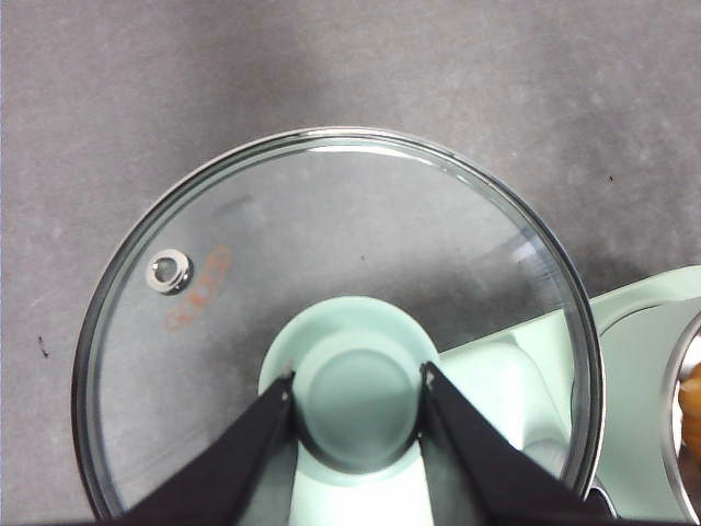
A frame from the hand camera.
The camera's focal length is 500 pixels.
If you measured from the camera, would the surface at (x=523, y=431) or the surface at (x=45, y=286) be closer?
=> the surface at (x=523, y=431)
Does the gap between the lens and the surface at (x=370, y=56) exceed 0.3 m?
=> yes
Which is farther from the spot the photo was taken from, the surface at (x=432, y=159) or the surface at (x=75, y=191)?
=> the surface at (x=75, y=191)
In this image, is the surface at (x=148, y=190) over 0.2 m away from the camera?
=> yes
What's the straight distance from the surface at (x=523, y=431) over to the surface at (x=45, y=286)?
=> 0.332 m
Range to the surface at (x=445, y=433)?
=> 0.087 m
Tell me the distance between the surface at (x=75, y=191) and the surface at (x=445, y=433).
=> 0.370 m
